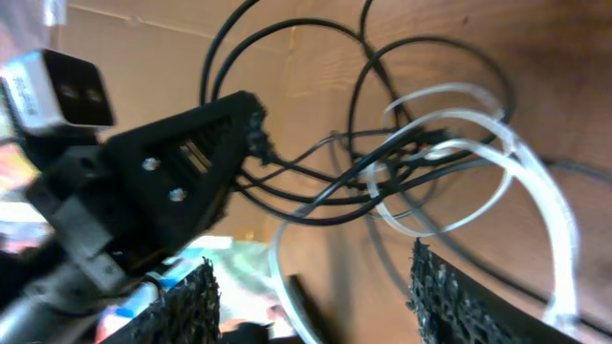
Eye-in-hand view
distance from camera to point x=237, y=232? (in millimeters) Roughly 1002 mm
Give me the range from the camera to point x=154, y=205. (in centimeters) Roughly 15.5 cm
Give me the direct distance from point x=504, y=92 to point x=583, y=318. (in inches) Roughly 6.3 in
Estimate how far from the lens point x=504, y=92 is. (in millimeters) Roughly 242 mm
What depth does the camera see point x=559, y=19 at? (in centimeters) Roughly 20.8 cm
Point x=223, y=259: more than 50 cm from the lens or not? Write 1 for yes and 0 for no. 1
